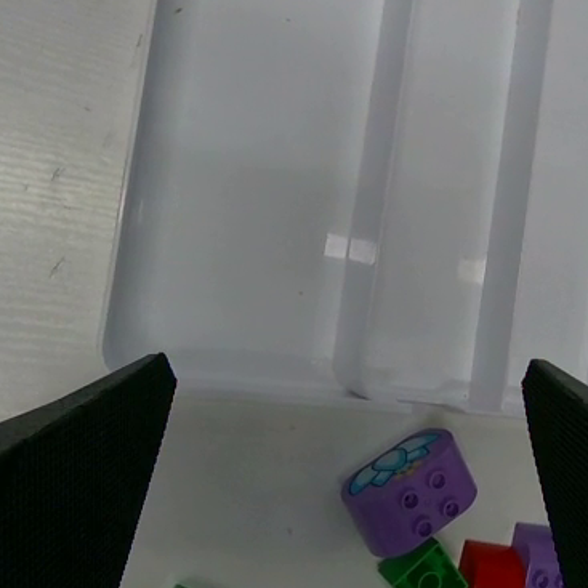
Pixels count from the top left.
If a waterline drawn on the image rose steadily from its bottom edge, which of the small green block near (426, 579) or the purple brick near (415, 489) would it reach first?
the small green block
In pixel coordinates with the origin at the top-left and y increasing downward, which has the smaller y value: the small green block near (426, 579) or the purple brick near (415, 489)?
the purple brick
